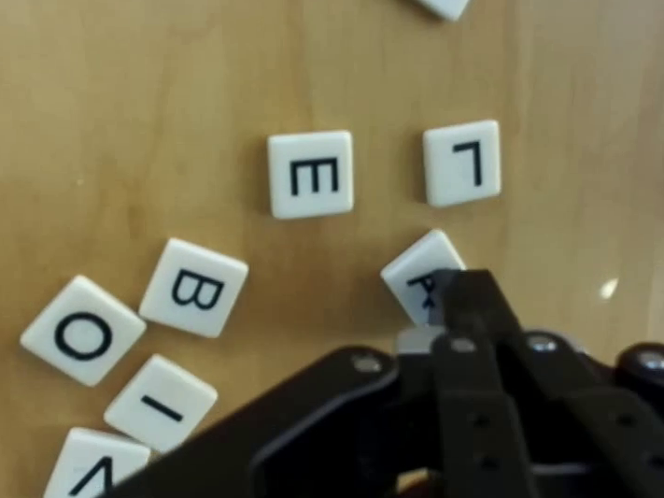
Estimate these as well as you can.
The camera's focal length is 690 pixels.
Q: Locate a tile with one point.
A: <420, 272>
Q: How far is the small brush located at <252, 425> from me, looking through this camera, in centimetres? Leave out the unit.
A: Not found
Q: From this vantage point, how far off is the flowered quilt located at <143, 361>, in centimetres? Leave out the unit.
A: Can't see any flowered quilt
